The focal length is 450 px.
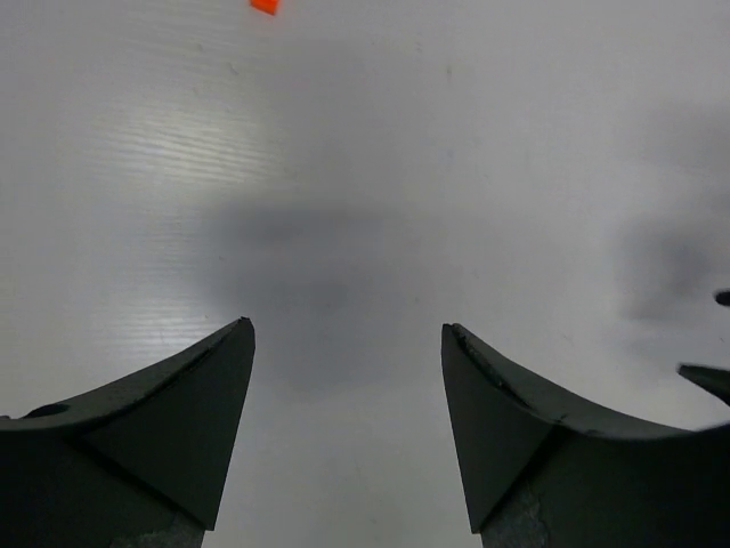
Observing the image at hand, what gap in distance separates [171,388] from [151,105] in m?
0.231

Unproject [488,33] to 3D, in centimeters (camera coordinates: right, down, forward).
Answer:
(8.9, -17.2, 31.3)

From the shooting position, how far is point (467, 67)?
1.026 ft

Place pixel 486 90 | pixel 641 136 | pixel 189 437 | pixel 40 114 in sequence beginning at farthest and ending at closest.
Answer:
pixel 641 136 > pixel 486 90 > pixel 40 114 > pixel 189 437

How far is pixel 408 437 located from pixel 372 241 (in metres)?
0.160

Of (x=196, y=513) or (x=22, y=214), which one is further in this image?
(x=22, y=214)

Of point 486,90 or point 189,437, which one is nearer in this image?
point 189,437

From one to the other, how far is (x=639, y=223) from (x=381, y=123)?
24.5 cm

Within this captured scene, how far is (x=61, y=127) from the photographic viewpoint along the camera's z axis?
0.252 meters

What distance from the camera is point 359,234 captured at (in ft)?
1.026

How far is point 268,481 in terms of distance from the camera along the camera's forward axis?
0.326 m

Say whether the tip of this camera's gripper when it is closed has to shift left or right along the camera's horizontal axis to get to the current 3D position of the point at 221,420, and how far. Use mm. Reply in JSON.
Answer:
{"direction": "left", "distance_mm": 32}

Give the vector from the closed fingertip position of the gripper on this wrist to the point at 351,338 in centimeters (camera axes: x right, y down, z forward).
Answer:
(-0.2, 2.7, 17.5)

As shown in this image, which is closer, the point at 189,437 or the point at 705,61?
the point at 189,437

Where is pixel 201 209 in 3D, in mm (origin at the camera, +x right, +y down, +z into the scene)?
(-102, -42, 280)

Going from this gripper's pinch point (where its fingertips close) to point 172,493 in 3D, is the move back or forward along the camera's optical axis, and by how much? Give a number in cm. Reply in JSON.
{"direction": "back", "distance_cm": 6.0}

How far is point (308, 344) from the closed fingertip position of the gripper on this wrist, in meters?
0.173

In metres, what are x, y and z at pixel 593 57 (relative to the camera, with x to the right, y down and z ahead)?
(0.177, -0.169, 0.340)

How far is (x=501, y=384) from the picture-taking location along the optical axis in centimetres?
9.2

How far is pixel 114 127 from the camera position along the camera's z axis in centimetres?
25.9

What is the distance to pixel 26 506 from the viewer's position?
5.6cm

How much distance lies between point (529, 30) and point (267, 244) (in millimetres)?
244

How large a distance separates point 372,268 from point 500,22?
0.646 ft

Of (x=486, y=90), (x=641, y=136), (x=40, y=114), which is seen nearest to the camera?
(x=40, y=114)

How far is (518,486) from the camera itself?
0.076 meters

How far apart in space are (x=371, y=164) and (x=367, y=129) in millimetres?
23

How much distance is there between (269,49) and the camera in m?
0.275
